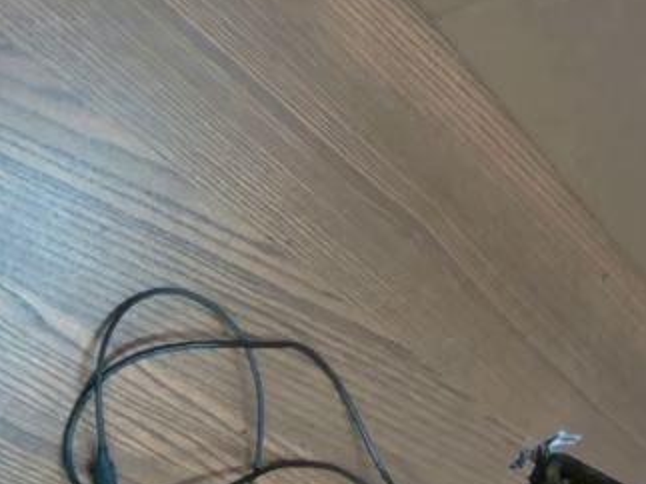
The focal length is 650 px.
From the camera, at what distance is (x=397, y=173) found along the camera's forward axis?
0.573 metres

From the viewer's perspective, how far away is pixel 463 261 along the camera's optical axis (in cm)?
63.1

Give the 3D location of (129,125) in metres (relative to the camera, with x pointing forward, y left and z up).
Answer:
(0.412, 0.127, 0.077)

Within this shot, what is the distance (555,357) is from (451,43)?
13.75 inches

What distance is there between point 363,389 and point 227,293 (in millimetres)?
160

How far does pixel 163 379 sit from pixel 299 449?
137 mm

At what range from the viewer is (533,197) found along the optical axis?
2.296ft

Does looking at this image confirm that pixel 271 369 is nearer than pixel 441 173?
Yes

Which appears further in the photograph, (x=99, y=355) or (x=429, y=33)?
(x=429, y=33)

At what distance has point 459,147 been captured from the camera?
625mm

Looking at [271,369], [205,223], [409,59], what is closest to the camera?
[205,223]

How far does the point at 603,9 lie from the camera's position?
20.61 inches

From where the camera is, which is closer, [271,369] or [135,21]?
[135,21]

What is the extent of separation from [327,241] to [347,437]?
6.42 inches

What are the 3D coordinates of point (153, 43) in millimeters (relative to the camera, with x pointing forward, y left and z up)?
(423, 114, 133)

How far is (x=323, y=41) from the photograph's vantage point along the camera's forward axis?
0.518m

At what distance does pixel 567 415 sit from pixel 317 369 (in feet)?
1.187

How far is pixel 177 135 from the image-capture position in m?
0.436

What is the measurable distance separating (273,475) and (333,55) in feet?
1.084

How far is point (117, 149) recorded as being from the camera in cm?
40.7

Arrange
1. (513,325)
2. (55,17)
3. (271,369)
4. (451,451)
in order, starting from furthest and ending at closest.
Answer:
(513,325), (451,451), (271,369), (55,17)

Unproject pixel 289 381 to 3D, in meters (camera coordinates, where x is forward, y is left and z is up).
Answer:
(0.502, 0.028, -0.107)

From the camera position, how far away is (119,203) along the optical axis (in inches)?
16.10
